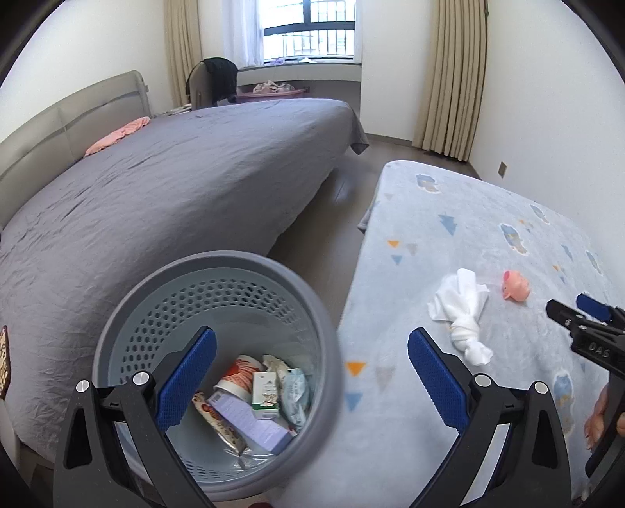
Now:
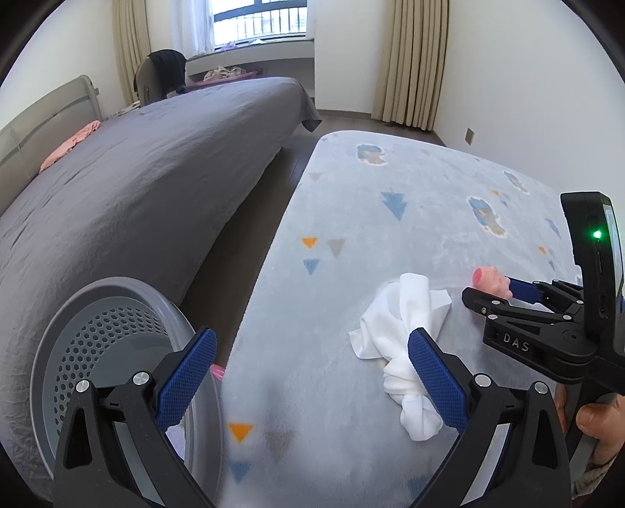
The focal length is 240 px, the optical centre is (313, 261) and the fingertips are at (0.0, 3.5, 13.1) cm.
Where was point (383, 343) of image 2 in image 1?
[451, 309]
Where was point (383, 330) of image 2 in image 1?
[450, 301]
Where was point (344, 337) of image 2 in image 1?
[423, 306]
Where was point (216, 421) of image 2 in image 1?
[340, 358]
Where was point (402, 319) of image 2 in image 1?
[461, 294]
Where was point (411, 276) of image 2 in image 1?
[464, 271]
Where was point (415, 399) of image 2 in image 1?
[474, 341]
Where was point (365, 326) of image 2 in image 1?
[437, 299]
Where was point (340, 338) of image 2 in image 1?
[421, 306]
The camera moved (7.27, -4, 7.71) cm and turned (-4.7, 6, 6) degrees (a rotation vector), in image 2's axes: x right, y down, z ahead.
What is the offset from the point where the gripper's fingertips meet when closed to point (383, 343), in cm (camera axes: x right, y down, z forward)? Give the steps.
In image 1: (451, 309)
Lens distortion: large, but it has little effect on this depth
Corrected for the turn = (451, 309) rotated by (4.7, -6, -6) degrees = (421, 274)
Disparity in y = 274 - 343 = -69 px
Pixels from centre = 274 - 261 = 13 px
Depth = (focal length × move down - pixels from centre × move ahead) / disparity = (240 × (-4) - 13 × 7.71) / (-69) = (-960 - 100.23) / (-69) = -1060.23 / (-69) = 15.4 cm
Right of the camera ≈ 4.9 cm
Down from the camera ≈ 5.7 cm
Offset = (right, down, depth) - fingertips = (4.9, 5.7, 15.4) - (0.0, 3.5, 13.1) = (4.9, 2.2, 2.3) cm
Between the fingers? no
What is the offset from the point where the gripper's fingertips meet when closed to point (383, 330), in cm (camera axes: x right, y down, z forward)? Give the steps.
In image 1: (450, 301)
Lens distortion: large, but it has little effect on this depth
Corrected for the turn = (450, 301) rotated by (4.7, -6, -6) degrees = (420, 267)
Disparity in y = 267 - 330 = -63 px
Pixels from centre = 267 - 261 = 6 px
Depth = (focal length × move down - pixels from centre × move ahead) / disparity = (240 × (-4) - 6 × 7.71) / (-63) = (-960 - 46.26) / (-63) = -1006.26 / (-63) = 16.0 cm
Right of the camera ≈ 5.0 cm
Down from the camera ≈ 4.9 cm
Offset = (right, down, depth) - fingertips = (5.0, 4.9, 16.0) - (0.0, 3.5, 13.1) = (5.0, 1.4, 2.9) cm
Between the fingers? no
